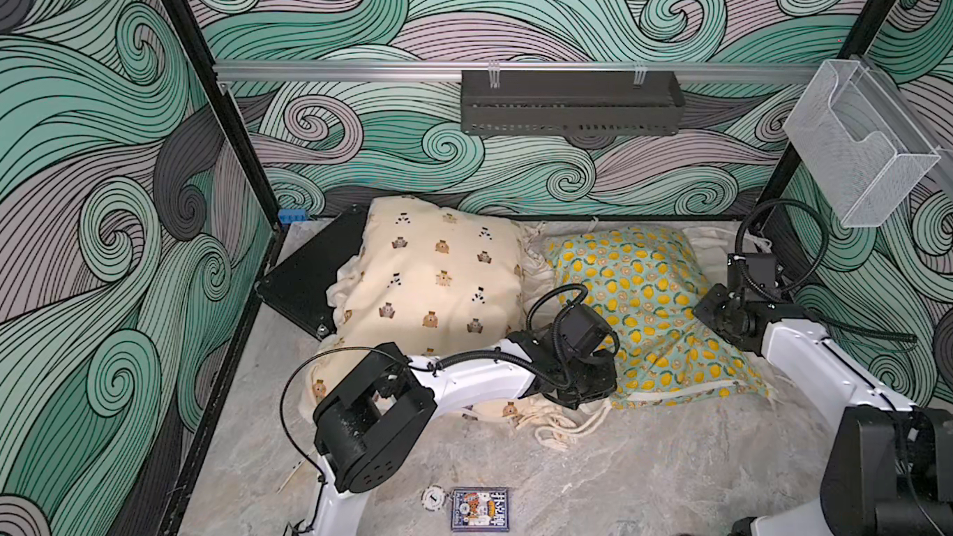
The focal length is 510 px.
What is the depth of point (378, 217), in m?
1.019
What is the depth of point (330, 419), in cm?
52.0
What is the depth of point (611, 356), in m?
0.796
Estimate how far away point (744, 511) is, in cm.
81.6
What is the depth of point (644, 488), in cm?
83.8
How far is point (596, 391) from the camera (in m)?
0.778
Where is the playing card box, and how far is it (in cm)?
(471, 509), 80.0 cm
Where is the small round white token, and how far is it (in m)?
(433, 497), 0.825 m
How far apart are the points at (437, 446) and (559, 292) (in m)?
0.347
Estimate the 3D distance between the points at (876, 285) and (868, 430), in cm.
59.3
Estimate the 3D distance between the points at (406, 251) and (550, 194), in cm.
44.1
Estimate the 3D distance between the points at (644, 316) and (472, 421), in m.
0.374
